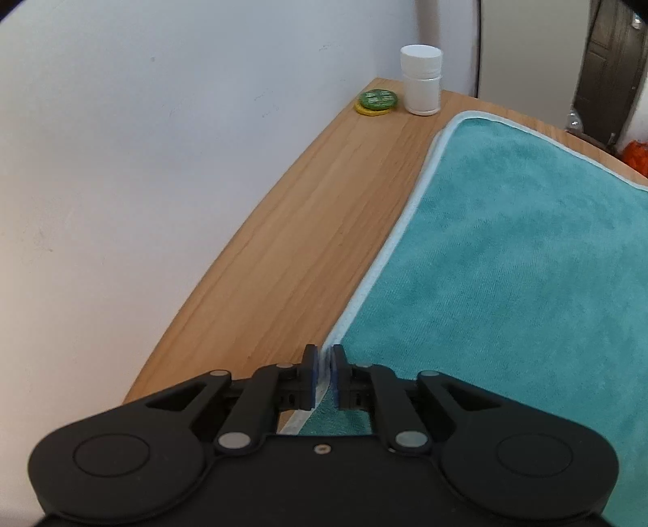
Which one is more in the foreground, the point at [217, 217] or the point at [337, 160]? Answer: point at [217, 217]
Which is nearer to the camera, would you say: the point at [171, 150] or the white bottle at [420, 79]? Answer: point at [171, 150]
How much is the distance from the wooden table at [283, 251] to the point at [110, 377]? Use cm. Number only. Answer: 17.6
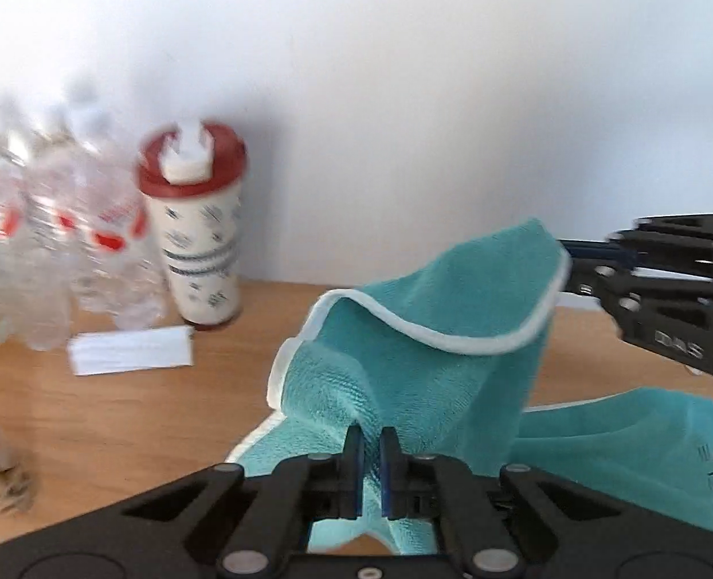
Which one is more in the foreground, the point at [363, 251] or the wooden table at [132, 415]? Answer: wooden table at [132, 415]
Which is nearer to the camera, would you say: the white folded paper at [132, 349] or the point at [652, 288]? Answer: point at [652, 288]
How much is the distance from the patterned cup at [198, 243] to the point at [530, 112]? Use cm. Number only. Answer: 30.7
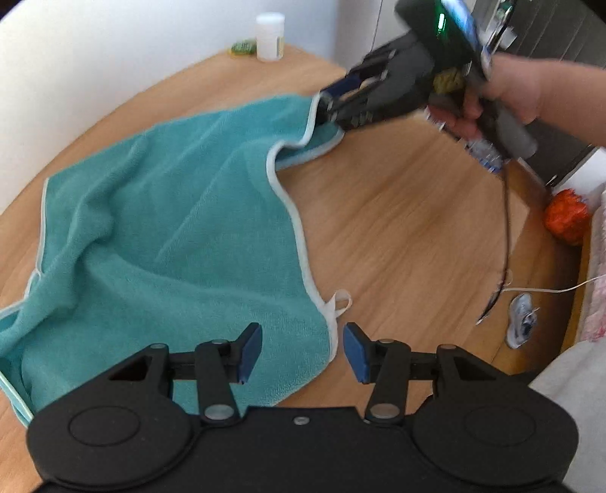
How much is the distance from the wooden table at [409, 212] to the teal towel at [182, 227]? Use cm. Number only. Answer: 19.0
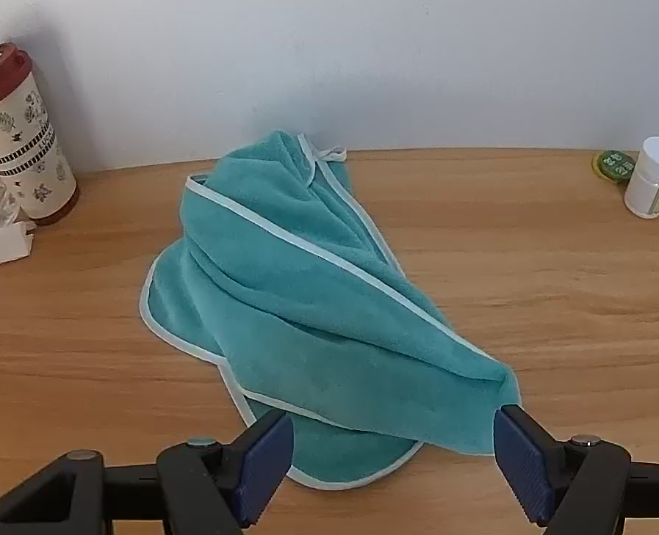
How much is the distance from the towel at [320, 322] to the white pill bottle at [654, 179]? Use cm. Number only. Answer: 30.1
